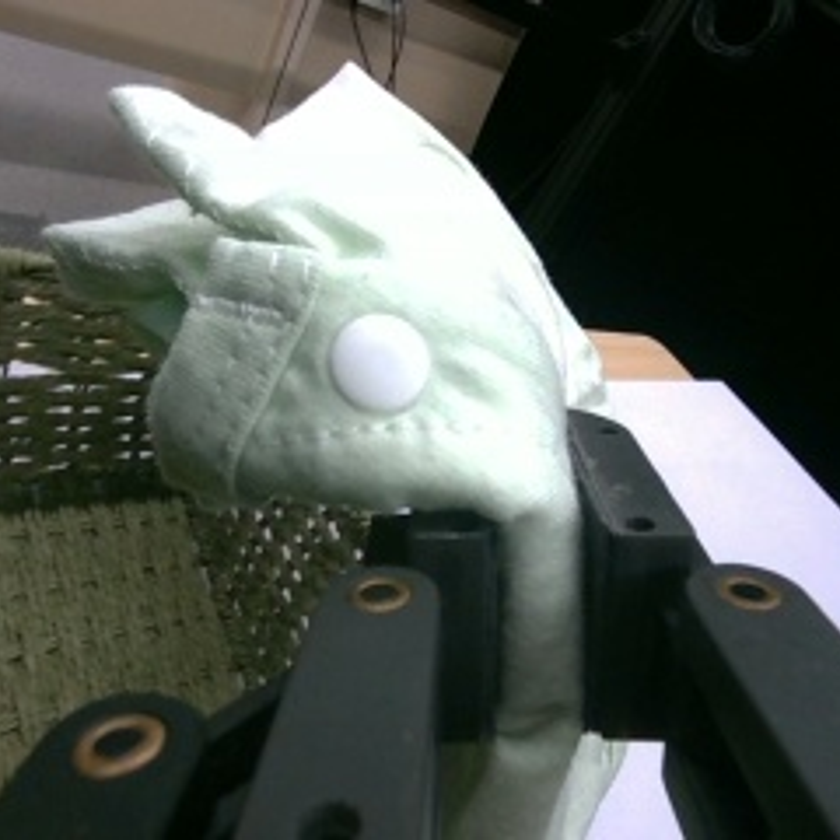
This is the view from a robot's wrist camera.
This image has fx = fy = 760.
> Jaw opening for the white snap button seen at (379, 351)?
Around 1.1cm.
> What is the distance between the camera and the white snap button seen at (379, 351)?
Around 8.2cm.
